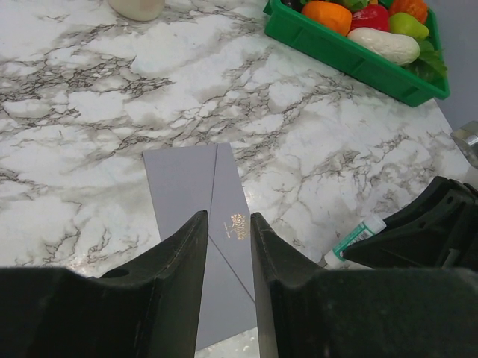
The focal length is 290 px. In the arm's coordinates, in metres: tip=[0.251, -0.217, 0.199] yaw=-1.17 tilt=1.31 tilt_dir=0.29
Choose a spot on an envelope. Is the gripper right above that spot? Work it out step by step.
Envelope: at (191, 179)
Where the gripper would land: (166, 265)
Offset right in the picture ~ 0.019 m
Offset up in the picture ~ 0.099 m
Picture right, in the arm's axes = (cos(yaw), sin(yaw)) = (cos(-1.17), sin(-1.17)) = (0.390, -0.921)
Picture up, in the arm's axes = (-sin(yaw), cos(yaw)) = (0.921, 0.390)
Move = offset right * picture right + offset up * picture up = 0.019 * (0.390, -0.921) + 0.099 * (0.921, 0.390) = (0.099, 0.021) m
Target = tip + move = (0.251, -0.217) + (0.099, 0.021) = (0.350, -0.196) m
Distance to move = sqrt(0.099**2 + 0.021**2) = 0.101 m
Lined up (within 0.02 m)? 0.101 >= 0.02, so no
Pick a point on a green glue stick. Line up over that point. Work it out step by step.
Green glue stick: at (372, 225)
Where the gripper would land: (166, 265)
Offset right in the picture ~ 0.190 m
Offset up in the picture ~ 0.038 m
Picture right, in the arm's axes = (cos(yaw), sin(yaw)) = (cos(-1.17), sin(-1.17)) = (0.390, -0.921)
Picture up, in the arm's axes = (-sin(yaw), cos(yaw)) = (0.921, 0.390)
Move = offset right * picture right + offset up * picture up = 0.190 * (0.390, -0.921) + 0.038 * (0.921, 0.390) = (0.109, -0.160) m
Target = tip + move = (0.251, -0.217) + (0.109, -0.160) = (0.360, -0.377) m
Distance to move = sqrt(0.109**2 + (-0.160)**2) = 0.194 m
Lined up already (within 0.02 m)? 0.194 >= 0.02, so no
